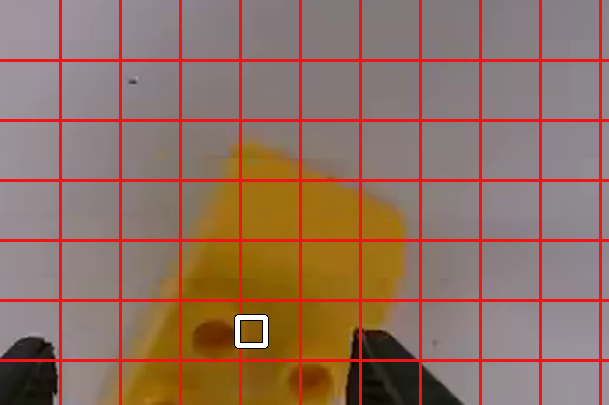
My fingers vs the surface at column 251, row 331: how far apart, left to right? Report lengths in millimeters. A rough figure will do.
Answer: 7mm to the right
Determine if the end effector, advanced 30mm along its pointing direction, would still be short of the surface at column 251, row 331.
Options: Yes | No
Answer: No
